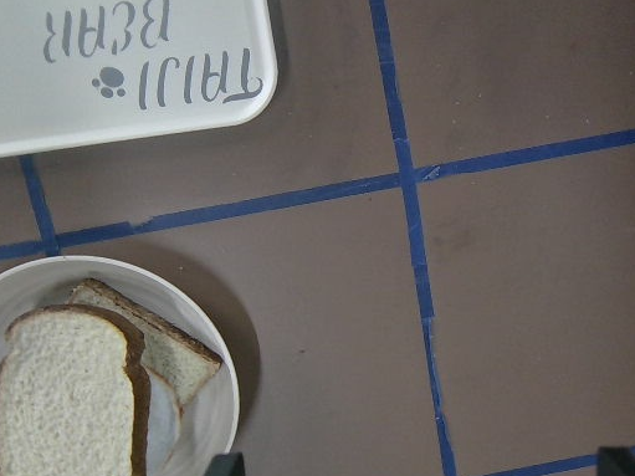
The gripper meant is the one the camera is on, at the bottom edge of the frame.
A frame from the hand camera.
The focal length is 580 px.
Moving forward 10 centimeters along where it's aimed, does the hand stay short of the plate at pixel (x=27, y=286)?

Yes.

For alignment with the plate at pixel (x=27, y=286), would you move the gripper left or right? Tell me briefly.

Left, judging by the image.

Determine how far the end effector tips are from the bread at pixel (x=75, y=384). Answer in cm. Tell me briefly.

That's about 29 centimeters.

